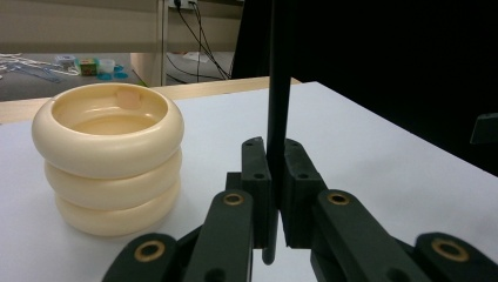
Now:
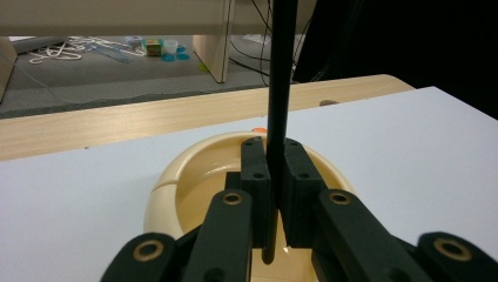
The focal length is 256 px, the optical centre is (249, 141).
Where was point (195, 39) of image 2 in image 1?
[133, 58]
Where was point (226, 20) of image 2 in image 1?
[160, 39]
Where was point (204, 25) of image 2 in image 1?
[139, 43]
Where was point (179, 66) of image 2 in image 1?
hidden
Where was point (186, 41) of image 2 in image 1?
[123, 60]
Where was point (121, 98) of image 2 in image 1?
hidden
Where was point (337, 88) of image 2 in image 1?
[239, 85]
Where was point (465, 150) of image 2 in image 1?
[324, 121]
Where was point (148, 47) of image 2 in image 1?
[82, 66]
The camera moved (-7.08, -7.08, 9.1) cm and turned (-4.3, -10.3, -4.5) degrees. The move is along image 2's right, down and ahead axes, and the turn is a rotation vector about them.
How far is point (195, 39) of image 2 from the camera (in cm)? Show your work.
In image 1: (133, 58)
Lens distortion: small
Corrected for the turn = (133, 58) rotated by (4.3, 10.3, 4.5) degrees = (190, 35)
Parallax in x = 190 - 195 = -5 px, too small to triangulate
Depth by eye ~ 191.4 cm
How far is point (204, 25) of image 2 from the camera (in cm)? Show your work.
In image 1: (139, 43)
Lens distortion: small
Corrected for the turn = (139, 43) rotated by (4.3, 10.3, 4.5) degrees = (196, 20)
Parallax in x = 196 - 204 = -8 px, too small to triangulate
Depth by eye ~ 141.1 cm
